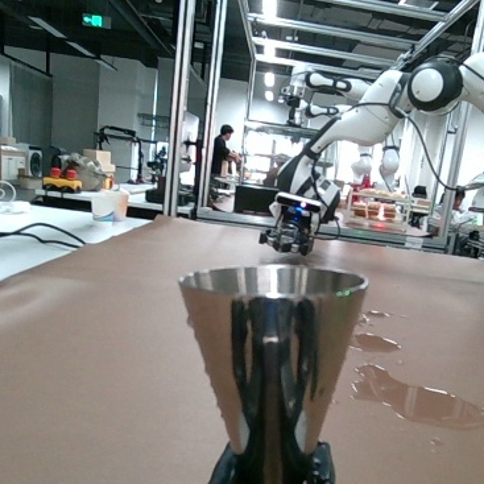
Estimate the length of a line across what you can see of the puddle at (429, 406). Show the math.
Actual span: about 13.6 cm
Edges: (358, 379), (483, 427)
Apparent span = sqrt((483 - 358)^2 + (427 - 379)^2) = 134 px
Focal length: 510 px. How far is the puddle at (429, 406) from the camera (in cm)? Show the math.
Distance = focal length * actual span / apparent span = 510 * 13.6 / 134 = 51.8 cm
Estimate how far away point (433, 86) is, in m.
1.121
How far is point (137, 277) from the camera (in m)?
0.868
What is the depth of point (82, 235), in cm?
124.2
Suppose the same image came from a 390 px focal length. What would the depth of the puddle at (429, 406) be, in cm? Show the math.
Distance = focal length * actual span / apparent span = 390 * 13.6 / 134 = 39.6 cm
